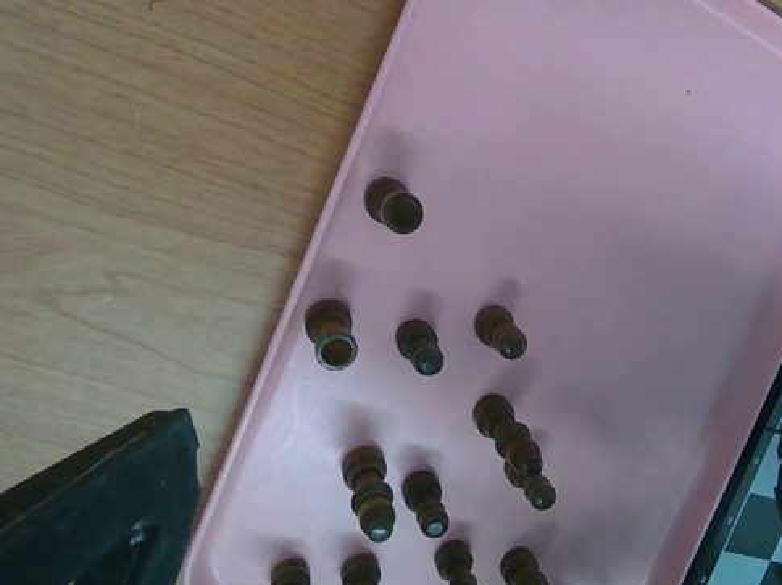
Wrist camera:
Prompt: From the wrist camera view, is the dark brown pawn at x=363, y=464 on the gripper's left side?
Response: yes

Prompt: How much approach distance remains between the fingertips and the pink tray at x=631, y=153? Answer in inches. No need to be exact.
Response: 7 inches

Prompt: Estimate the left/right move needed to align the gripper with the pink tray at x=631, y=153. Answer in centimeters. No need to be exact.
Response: 6 centimeters to the right

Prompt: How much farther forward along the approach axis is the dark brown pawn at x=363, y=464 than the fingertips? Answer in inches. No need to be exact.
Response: 4 inches

